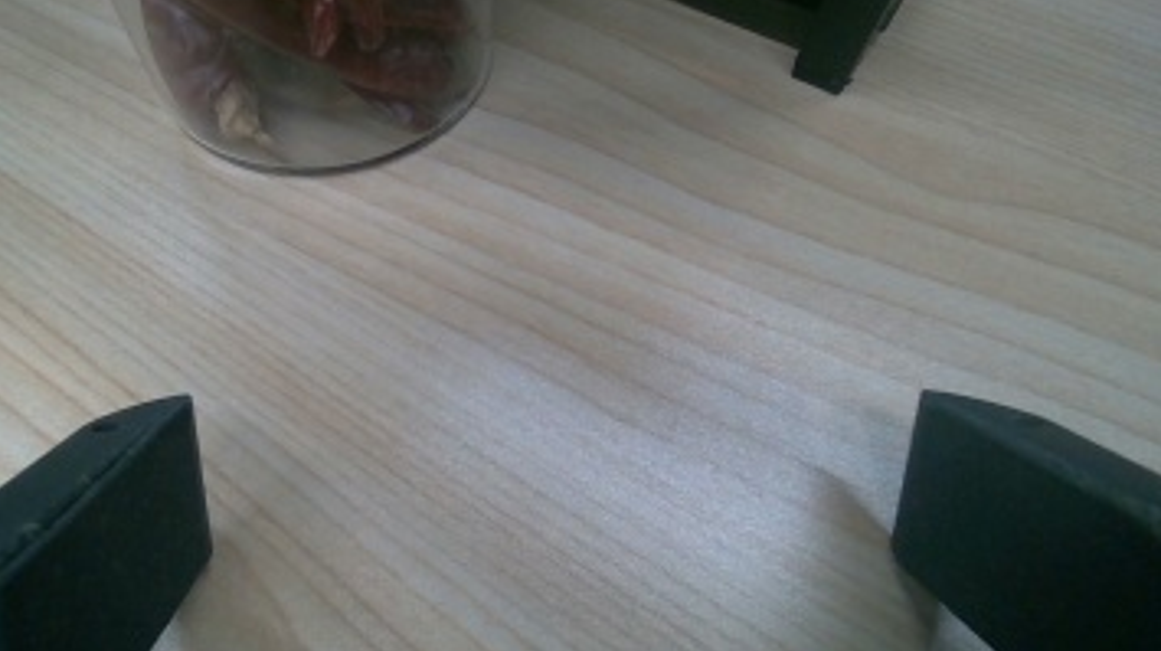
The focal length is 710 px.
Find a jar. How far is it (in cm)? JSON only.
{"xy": [315, 67], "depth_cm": 10.9}
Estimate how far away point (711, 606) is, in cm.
9.2
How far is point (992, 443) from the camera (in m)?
0.069
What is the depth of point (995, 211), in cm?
12.1
